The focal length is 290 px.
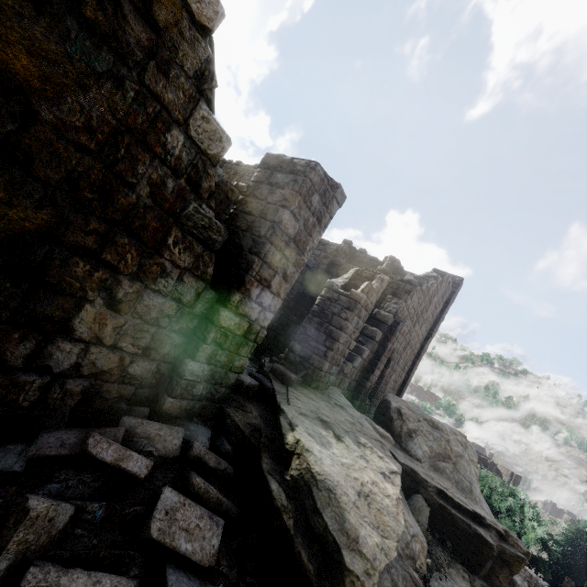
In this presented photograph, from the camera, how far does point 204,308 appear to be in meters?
4.88

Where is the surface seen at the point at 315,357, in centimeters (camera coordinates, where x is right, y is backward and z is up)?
(67, -877, -190)

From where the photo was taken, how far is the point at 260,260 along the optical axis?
5.00 m

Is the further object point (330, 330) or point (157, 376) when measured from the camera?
point (330, 330)

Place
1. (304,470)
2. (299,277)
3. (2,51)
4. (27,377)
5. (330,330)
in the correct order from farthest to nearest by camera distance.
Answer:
1. (299,277)
2. (330,330)
3. (304,470)
4. (27,377)
5. (2,51)

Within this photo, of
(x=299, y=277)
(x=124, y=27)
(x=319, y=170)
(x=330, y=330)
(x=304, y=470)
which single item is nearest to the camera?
(x=124, y=27)

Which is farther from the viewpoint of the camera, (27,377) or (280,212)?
(280,212)

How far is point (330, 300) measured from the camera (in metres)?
9.28

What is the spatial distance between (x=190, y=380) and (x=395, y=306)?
421 inches

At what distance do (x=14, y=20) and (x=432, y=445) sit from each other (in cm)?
1606

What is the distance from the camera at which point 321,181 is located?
17.8ft

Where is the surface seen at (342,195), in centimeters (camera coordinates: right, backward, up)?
(102, -610, 203)

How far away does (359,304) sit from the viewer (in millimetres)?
8906

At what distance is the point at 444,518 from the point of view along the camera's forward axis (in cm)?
986

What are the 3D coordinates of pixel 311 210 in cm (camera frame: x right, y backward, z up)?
(34, -554, 157)

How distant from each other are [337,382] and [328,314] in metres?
3.33

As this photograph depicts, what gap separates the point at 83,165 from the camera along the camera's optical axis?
9.82 feet

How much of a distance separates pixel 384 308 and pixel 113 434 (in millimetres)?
11788

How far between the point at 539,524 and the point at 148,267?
48618mm

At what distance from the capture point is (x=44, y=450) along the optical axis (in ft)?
10.8

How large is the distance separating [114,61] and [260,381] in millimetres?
6665

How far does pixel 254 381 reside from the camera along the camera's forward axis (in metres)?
6.99
